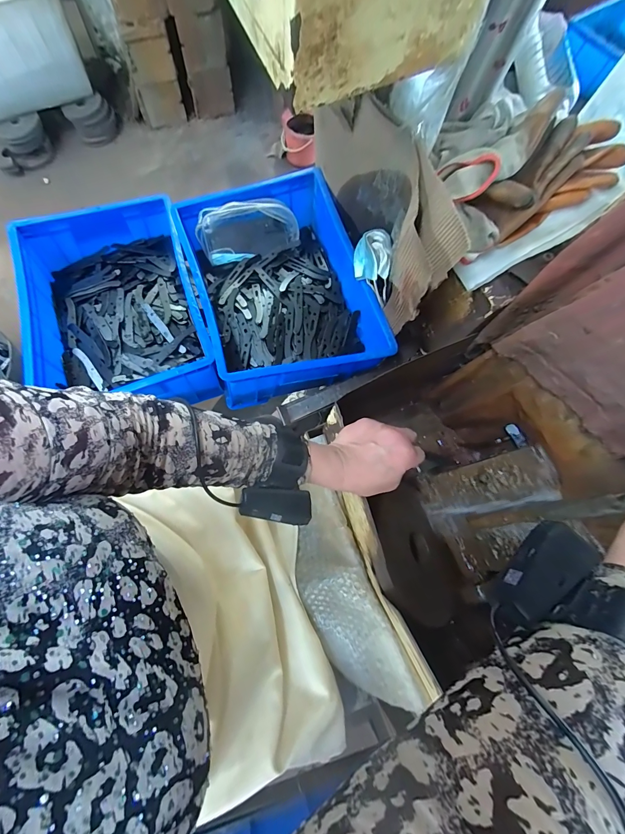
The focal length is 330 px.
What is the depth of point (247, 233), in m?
0.660
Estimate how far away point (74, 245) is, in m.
0.566
